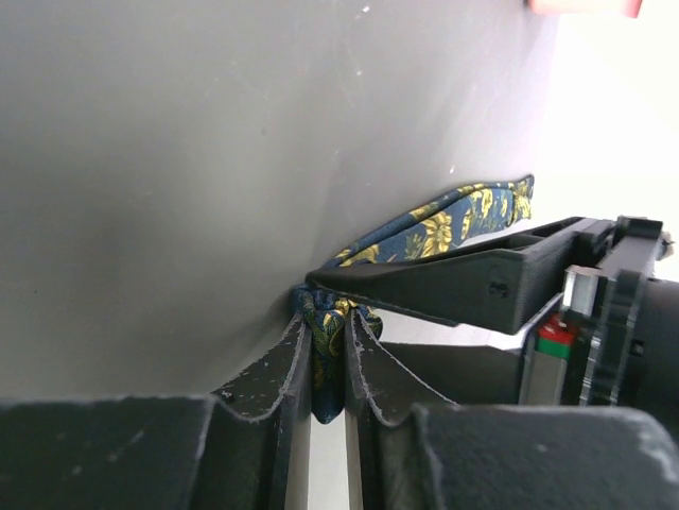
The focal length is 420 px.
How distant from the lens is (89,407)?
0.03m

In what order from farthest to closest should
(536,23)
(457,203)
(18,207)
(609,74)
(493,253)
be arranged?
(609,74)
(536,23)
(457,203)
(493,253)
(18,207)

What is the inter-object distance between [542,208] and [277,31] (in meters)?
0.78

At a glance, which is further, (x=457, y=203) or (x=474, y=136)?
(x=474, y=136)

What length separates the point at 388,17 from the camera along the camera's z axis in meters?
0.16

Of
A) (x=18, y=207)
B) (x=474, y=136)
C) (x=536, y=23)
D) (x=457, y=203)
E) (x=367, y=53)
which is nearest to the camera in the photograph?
(x=18, y=207)

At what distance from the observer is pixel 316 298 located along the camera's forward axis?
0.481ft

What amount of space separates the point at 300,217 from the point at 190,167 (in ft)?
0.17

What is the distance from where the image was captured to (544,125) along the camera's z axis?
64.4 cm

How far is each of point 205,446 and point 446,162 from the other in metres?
0.26

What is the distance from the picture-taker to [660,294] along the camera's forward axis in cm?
11.4

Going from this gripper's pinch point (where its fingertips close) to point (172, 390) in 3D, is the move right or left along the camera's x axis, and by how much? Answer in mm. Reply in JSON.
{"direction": "left", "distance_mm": 42}

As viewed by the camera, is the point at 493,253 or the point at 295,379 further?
the point at 493,253

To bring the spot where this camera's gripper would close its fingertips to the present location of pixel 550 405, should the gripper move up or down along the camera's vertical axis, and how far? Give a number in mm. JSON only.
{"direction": "down", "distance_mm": 18}

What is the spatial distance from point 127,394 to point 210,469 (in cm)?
8.5

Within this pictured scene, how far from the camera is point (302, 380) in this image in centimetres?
8.3

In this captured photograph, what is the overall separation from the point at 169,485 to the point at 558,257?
0.13 metres

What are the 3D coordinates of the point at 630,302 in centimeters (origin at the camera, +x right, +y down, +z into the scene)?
(7.2, 1.1, 10.2)

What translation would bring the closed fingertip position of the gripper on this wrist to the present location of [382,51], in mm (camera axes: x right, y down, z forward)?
(21, -103, 16)

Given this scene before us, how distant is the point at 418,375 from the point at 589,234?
7.6cm

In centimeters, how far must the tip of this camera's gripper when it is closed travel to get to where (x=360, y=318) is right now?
2.3

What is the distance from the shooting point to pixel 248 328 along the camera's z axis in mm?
137

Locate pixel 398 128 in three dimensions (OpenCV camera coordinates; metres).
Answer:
(0.028, -0.061, 0.195)

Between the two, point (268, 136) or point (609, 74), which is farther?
point (609, 74)

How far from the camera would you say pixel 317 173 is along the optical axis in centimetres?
14.8

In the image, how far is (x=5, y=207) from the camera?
7.1 cm

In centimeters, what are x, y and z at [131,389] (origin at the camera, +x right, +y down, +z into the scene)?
(-5.2, 3.2, 10.2)
